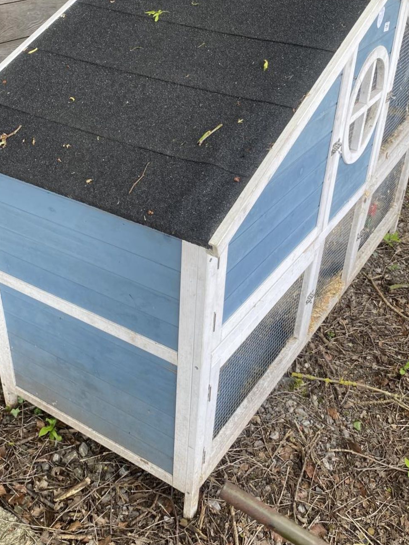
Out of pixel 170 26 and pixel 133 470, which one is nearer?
pixel 170 26

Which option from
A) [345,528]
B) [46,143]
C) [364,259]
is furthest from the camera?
[364,259]

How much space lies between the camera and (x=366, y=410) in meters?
2.97

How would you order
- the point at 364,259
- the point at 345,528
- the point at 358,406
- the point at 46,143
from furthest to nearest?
the point at 364,259, the point at 358,406, the point at 345,528, the point at 46,143

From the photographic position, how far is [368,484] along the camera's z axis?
265 cm

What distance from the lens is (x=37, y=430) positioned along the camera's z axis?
2739 mm

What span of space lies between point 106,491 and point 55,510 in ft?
0.69

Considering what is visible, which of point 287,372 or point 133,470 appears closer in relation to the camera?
point 133,470

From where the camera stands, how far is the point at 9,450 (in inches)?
104

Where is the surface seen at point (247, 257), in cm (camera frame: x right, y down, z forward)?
(14, -5, 192)

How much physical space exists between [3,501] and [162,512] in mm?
645

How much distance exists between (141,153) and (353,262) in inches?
75.5

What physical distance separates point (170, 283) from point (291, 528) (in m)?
0.74

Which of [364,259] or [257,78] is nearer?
[257,78]

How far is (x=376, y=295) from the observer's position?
3650mm

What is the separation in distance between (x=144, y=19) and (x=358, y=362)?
207 cm

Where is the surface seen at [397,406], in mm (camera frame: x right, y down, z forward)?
(970, 669, 3005)

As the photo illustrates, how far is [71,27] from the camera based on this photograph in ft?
7.16

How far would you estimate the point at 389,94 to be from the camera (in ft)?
9.12

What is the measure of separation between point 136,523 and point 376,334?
1.70m

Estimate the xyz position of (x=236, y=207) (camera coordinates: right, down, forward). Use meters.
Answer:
(0.08, -0.17, 1.53)

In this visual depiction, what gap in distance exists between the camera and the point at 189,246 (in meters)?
1.64

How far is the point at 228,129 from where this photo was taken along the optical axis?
1704 mm
